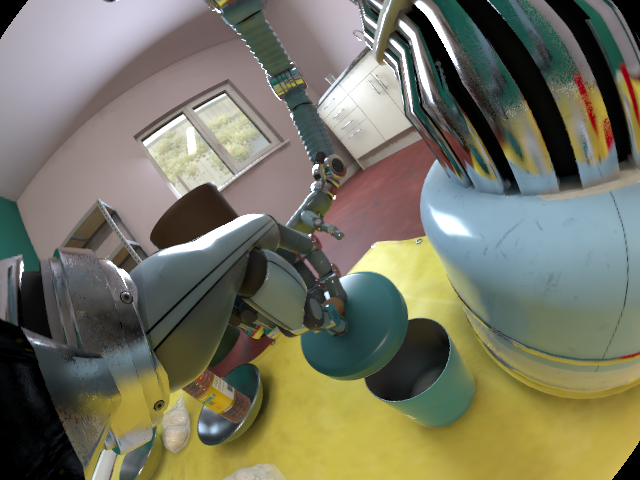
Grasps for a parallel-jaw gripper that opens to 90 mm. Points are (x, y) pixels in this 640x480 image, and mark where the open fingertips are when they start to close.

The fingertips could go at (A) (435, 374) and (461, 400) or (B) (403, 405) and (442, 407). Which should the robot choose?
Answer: A

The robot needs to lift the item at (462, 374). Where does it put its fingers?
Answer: [[419, 389], [424, 425]]

